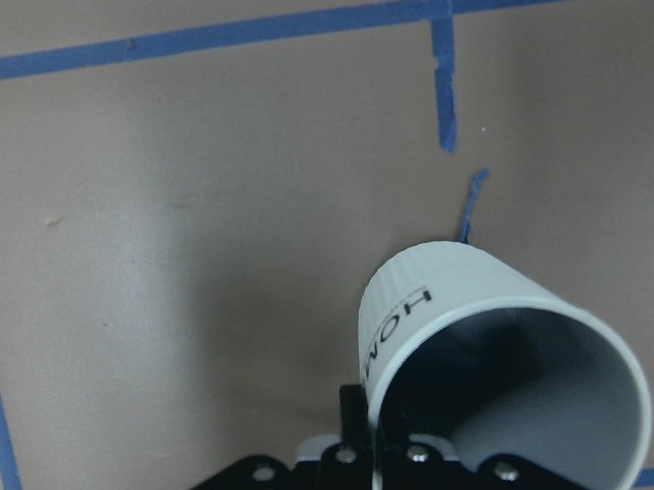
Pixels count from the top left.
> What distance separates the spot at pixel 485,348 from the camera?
8.6 inches.
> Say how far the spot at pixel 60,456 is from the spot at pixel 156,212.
5.5 inches.
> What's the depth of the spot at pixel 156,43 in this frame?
8.3 inches.
